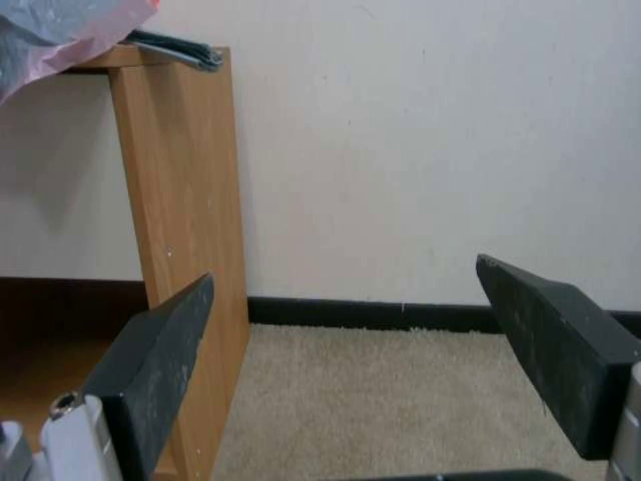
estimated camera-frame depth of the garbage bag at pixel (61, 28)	0.254 m
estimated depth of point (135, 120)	0.299 m
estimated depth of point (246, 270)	0.763 m
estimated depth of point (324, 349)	0.720 m
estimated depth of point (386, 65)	0.633 m
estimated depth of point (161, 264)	0.352 m
